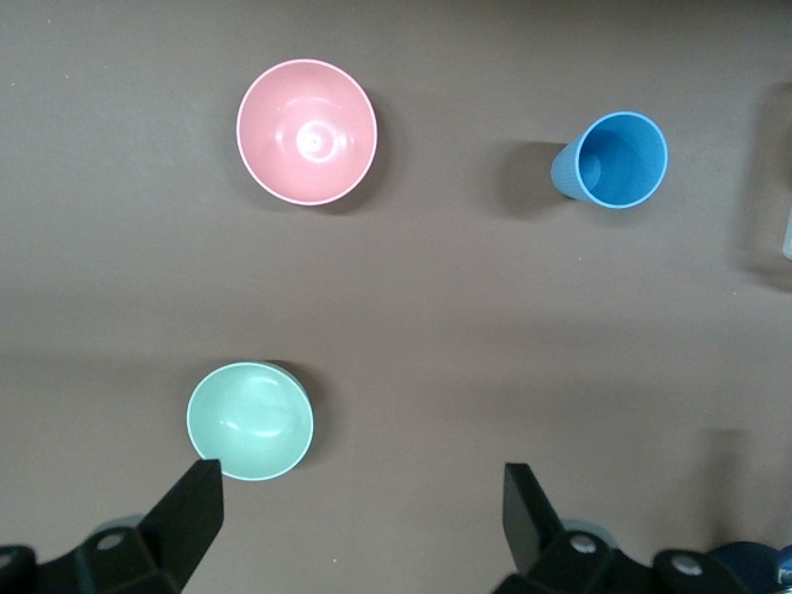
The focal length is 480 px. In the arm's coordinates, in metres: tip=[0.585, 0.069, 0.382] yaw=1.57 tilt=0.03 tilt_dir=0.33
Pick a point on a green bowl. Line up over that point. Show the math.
Green bowl: pixel (249, 411)
Where the gripper would land: (383, 303)
Gap right in the image ≈ -0.158 m
Gap up in the image ≈ -0.126 m
Image right, in the arm's axes = (cos(yaw), sin(yaw)) = (cos(1.57), sin(1.57)) = (0.001, 1.000)
Image up, in the arm's axes = (-sin(yaw), cos(yaw)) = (-1.000, 0.001)
Move = gap right × image right + gap up × image up = -0.158 × (0.001, 1.000) + (-0.126) × (-1.000, 0.001) = (0.126, -0.158) m
New position = tip + move = (0.585, 0.069) + (0.126, -0.158) = (0.711, -0.089) m
Distance to move = √(0.126² + (-0.158)²) = 0.202 m
Lined up already (within 0.02 m)? 0.202 ≥ 0.02, so no
